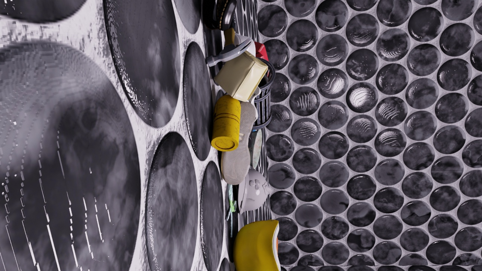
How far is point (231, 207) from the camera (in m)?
1.076
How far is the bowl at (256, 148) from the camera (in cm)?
133.1
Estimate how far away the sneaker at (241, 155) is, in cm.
101.4
